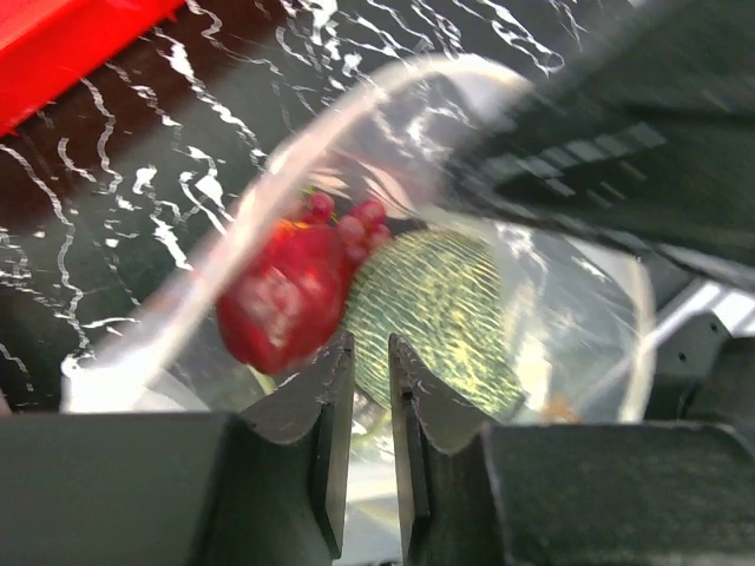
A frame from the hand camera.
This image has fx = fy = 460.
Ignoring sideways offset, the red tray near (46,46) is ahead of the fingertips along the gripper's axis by 22.9 cm.
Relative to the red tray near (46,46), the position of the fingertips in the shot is lower.
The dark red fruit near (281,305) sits 9.5 cm from the gripper's fingertips.
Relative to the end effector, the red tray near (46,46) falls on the left.
